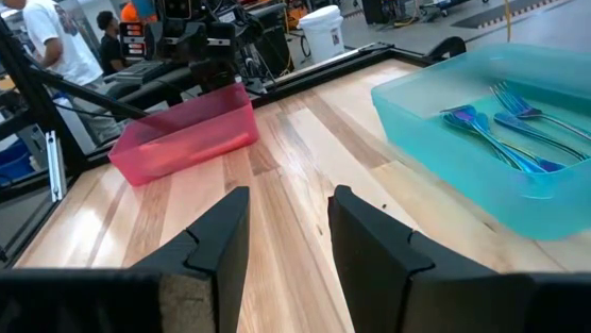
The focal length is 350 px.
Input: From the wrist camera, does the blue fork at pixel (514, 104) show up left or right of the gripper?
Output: right
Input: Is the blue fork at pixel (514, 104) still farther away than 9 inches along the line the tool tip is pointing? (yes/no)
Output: yes
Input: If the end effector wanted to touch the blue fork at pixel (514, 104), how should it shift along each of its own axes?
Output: right 12.0 inches; down 1.8 inches; forward 12.2 inches
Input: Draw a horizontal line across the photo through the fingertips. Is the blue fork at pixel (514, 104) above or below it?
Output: above
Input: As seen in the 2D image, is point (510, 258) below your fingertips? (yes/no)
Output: yes
